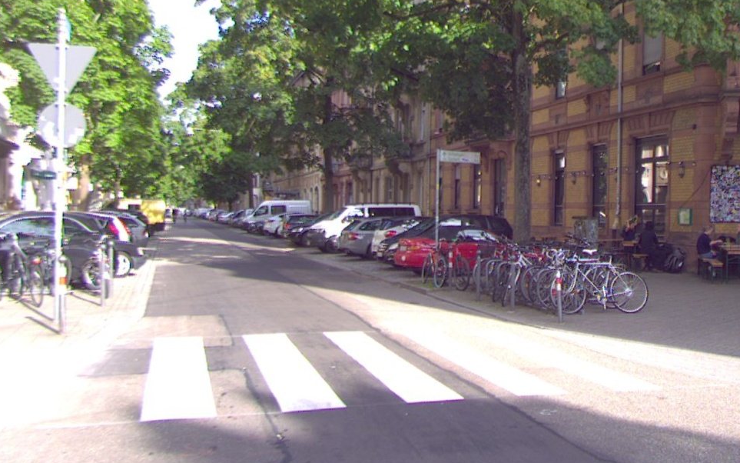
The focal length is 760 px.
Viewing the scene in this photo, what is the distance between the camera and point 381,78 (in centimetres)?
2007

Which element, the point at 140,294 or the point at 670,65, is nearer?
the point at 140,294

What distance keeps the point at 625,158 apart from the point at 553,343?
46.5 feet

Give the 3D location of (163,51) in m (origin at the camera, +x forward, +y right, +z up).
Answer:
(28.30, -7.10, 6.06)

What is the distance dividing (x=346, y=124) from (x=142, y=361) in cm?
2979

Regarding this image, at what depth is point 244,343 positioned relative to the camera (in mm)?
9223

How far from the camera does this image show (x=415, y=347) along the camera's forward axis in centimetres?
892

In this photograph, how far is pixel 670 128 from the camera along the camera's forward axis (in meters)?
19.7

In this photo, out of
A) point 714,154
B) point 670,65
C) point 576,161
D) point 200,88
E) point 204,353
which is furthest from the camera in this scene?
point 200,88

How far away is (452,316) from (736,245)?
27.0 ft

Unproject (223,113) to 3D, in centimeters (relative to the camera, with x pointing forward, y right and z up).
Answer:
(3463, -623, 495)

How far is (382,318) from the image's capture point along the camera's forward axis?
11.2 meters

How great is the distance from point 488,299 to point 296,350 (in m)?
6.27

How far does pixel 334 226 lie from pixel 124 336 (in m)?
21.7

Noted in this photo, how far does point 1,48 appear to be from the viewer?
1025 inches

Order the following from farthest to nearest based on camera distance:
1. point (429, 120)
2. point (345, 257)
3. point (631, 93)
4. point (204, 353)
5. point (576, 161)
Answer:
1. point (429, 120)
2. point (345, 257)
3. point (576, 161)
4. point (631, 93)
5. point (204, 353)

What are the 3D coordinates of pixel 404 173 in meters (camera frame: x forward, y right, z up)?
(44.15, 2.06, 3.22)

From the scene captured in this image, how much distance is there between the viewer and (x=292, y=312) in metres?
11.9

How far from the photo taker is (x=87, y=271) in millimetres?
15340

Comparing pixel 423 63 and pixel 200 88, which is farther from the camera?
pixel 200 88

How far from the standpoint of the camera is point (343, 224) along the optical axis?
103ft

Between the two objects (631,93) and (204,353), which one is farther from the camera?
(631,93)

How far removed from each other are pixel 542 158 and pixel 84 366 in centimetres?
2179
